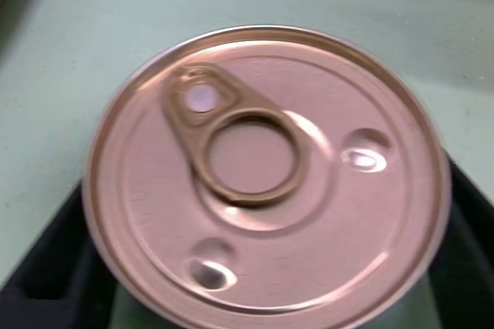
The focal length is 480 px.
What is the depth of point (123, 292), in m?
0.115
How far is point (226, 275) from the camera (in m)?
0.079
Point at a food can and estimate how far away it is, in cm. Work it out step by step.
Pixel: (265, 190)
Opposite edges: (112, 101), (424, 272)
Size in the image = √((424 − 112)² + (272 − 101)²) = 356 px
True size ≈ 6.4 cm
Depth = focal length × true size ÷ size in the image = 480 × 6.4 ÷ 356 = 8.6 cm
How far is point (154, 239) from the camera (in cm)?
8.2
